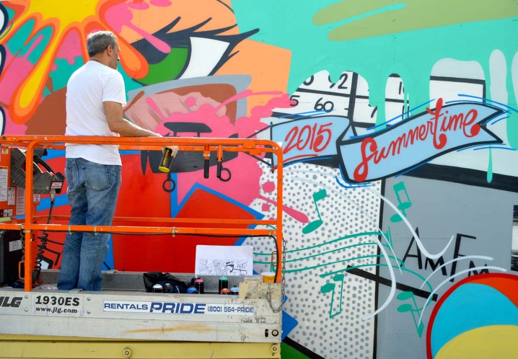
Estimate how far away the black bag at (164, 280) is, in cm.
330.3
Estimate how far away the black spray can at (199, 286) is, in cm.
324.4
